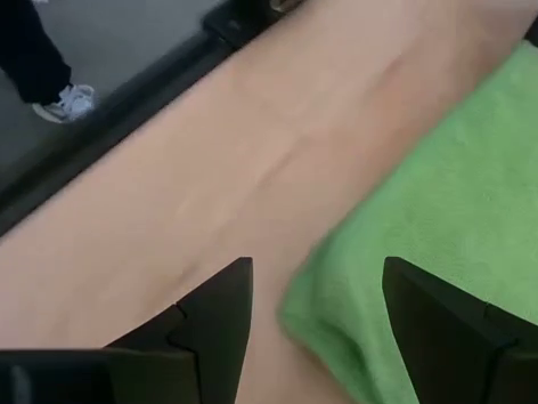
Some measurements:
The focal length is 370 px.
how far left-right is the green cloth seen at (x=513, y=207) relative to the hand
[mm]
89 to the right
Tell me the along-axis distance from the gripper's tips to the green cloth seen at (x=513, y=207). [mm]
58
